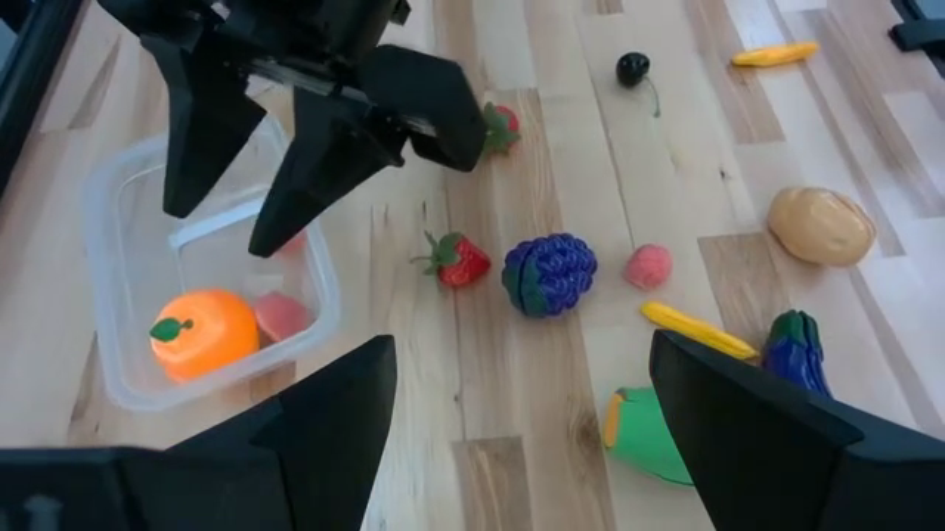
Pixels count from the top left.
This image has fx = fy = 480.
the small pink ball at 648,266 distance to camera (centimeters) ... 29.2
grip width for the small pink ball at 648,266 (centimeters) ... 2.5
